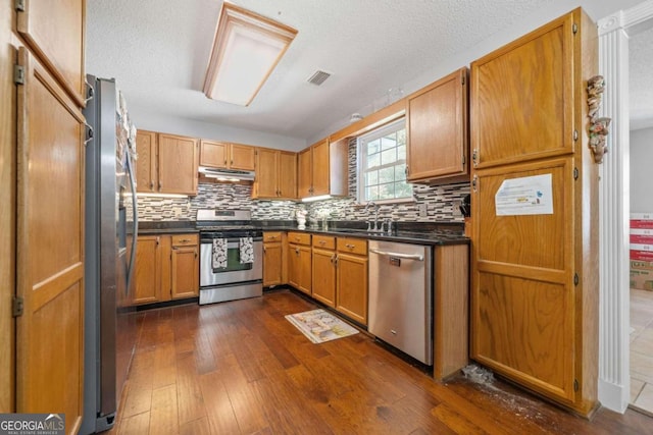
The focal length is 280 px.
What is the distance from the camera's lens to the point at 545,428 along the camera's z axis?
139cm

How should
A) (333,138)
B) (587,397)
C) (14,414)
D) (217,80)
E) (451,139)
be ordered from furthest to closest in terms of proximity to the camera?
1. (333,138)
2. (217,80)
3. (451,139)
4. (587,397)
5. (14,414)

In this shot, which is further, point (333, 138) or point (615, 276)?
point (333, 138)

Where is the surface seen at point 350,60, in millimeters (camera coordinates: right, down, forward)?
(217, -1422, 2500)

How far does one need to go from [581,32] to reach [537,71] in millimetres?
233

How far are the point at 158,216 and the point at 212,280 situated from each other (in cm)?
125

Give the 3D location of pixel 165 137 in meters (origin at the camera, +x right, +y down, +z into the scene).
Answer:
(-2.11, -1.06, 3.62)

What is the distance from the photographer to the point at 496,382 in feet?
5.86

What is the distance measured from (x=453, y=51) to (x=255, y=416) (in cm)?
305

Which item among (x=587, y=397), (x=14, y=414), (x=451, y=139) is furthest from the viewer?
(x=451, y=139)

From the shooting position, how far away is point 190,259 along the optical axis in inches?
134

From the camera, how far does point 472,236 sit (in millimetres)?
1939

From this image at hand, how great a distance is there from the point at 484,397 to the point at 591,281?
89 cm

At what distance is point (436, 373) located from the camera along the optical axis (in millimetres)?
1808

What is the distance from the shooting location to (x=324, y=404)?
1563mm

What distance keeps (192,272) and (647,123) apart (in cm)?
658

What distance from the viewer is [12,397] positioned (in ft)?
2.35

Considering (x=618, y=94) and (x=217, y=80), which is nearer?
(x=618, y=94)

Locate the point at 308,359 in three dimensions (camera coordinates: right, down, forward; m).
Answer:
(-0.13, 1.06, 2.07)

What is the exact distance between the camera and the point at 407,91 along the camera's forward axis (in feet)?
9.50

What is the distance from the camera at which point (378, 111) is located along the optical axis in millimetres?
2869

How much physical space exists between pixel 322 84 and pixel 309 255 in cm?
196

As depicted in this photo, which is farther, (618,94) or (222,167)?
(222,167)
